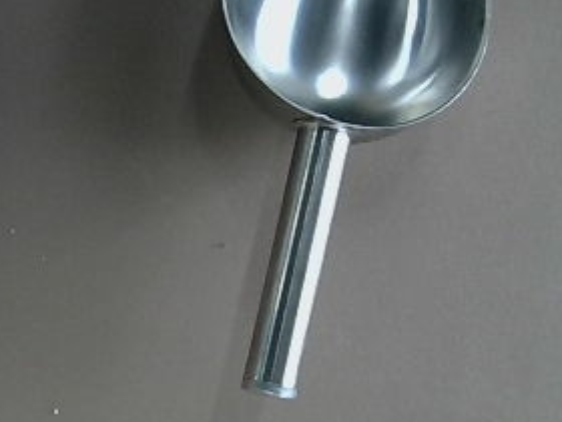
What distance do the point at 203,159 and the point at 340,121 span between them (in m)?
0.055

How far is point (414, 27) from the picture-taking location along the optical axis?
0.351 metres

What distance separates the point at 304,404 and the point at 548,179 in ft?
0.438

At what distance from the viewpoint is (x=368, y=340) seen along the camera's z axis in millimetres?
368

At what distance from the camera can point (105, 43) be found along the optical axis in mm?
353

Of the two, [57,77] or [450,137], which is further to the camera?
[450,137]

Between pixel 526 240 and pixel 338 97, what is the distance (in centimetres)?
10.1

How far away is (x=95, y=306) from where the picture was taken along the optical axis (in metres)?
0.346

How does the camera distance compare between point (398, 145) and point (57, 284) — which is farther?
point (398, 145)

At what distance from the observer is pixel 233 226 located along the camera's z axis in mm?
360

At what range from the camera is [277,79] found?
1.112 feet

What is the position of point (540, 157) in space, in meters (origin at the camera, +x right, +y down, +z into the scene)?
(0.103, -0.020, 0.388)

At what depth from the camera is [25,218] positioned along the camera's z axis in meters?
0.342

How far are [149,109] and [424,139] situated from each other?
0.109 meters

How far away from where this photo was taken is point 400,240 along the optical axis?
0.374 m

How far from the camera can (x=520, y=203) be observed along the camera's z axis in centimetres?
38.5

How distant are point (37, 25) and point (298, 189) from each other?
11.9cm

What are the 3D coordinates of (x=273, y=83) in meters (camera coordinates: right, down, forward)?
(-0.003, -0.045, 0.338)

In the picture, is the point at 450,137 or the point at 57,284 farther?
the point at 450,137

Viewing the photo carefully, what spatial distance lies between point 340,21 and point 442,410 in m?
0.156

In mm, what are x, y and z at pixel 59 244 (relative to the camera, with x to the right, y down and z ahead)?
(-84, 12, 345)
